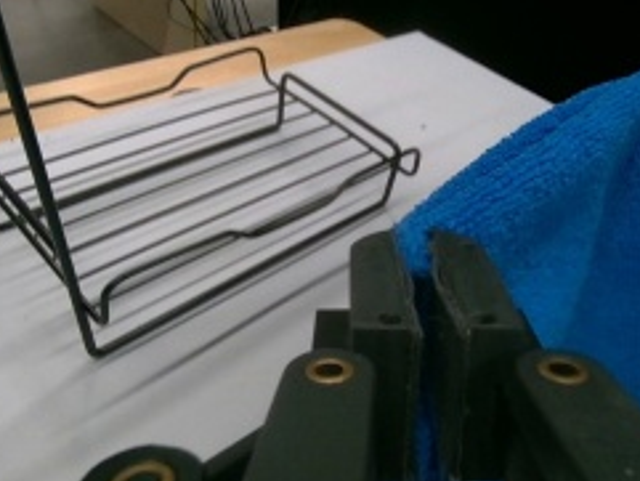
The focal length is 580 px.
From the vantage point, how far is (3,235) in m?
0.314

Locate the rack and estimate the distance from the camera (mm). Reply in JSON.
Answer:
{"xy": [192, 182], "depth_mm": 367}

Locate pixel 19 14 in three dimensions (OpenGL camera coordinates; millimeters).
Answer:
(-937, 708, -1862)

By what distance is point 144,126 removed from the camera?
40.6 centimetres

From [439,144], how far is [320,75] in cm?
13.1

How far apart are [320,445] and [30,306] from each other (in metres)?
0.270

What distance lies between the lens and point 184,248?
320mm

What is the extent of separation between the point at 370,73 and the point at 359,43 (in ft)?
0.321

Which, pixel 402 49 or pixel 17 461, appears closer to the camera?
pixel 17 461

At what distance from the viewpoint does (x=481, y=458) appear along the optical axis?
65 millimetres

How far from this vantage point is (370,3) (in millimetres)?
1447

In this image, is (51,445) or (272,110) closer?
(51,445)

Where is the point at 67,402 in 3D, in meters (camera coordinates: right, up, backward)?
(-0.105, -0.068, -0.245)

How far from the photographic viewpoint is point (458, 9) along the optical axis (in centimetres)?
130.9

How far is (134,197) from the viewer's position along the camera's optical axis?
348 millimetres

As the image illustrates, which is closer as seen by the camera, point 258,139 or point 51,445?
point 51,445

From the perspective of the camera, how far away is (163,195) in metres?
0.353

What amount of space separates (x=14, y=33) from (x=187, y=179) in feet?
5.629
